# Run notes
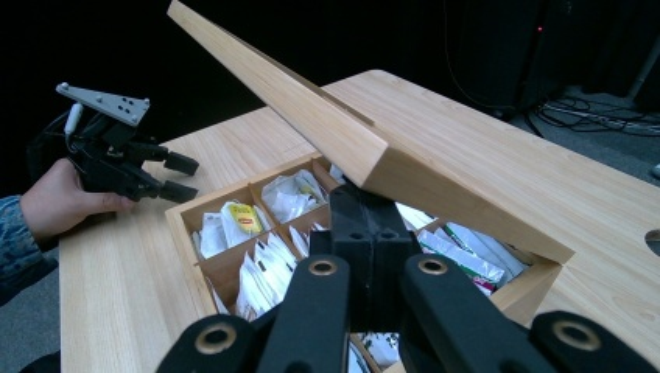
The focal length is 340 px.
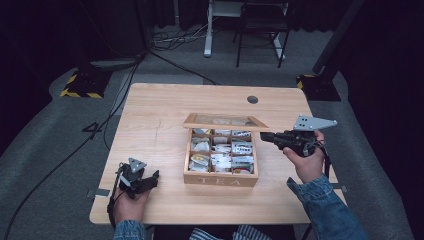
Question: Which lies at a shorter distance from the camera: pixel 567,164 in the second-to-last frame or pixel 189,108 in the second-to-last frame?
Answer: Pixel 567,164 in the second-to-last frame.

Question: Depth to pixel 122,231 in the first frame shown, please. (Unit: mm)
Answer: Around 398 millimetres.

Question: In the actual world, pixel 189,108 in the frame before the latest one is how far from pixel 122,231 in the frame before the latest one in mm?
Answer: Around 735 millimetres.

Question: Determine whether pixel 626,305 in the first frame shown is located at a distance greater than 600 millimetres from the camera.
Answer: No.

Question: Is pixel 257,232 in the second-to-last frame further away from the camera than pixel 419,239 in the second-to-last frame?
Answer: Yes.

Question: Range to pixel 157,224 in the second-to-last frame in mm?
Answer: Around 399 millimetres.

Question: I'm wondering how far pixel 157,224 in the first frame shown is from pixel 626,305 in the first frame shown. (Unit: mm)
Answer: Around 472 millimetres.

